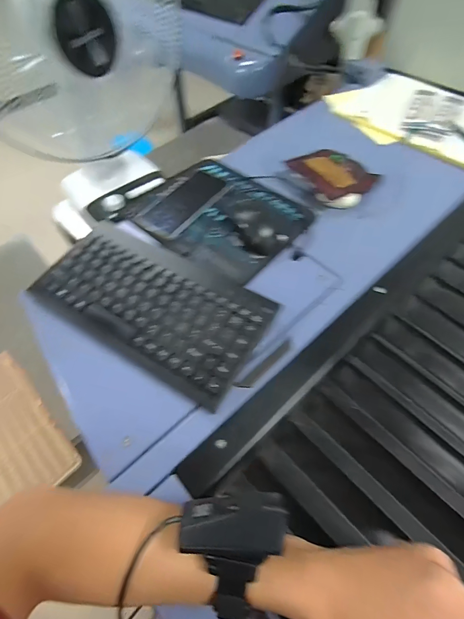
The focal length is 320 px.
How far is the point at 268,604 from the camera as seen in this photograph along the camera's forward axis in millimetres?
210

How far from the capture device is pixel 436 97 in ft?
2.230

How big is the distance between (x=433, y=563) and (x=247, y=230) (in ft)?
1.305

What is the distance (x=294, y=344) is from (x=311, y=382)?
48 millimetres

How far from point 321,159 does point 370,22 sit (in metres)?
0.431

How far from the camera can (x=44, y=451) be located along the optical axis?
1.994 ft

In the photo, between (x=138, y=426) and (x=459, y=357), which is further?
(x=459, y=357)

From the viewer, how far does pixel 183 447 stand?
32.2 cm

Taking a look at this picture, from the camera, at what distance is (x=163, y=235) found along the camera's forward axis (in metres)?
0.472

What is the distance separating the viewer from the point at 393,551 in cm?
21.2

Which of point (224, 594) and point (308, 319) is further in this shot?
point (308, 319)

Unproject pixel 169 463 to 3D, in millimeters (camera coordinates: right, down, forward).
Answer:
(-61, 150, 314)

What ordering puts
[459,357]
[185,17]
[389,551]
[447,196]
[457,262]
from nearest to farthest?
1. [389,551]
2. [459,357]
3. [457,262]
4. [447,196]
5. [185,17]

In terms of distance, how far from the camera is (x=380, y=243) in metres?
0.473

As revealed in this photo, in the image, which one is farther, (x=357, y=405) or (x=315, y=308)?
(x=315, y=308)

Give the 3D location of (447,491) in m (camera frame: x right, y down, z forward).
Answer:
(0.215, 0.182, 0.322)

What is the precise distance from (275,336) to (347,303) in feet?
0.351

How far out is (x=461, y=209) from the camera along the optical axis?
500 millimetres

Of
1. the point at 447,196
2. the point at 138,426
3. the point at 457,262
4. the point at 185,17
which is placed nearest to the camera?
the point at 138,426

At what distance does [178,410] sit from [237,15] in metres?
1.831

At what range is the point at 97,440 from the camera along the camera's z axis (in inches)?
12.96

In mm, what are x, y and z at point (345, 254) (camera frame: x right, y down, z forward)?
(163, -79, 462)

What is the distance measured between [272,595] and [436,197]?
574 mm
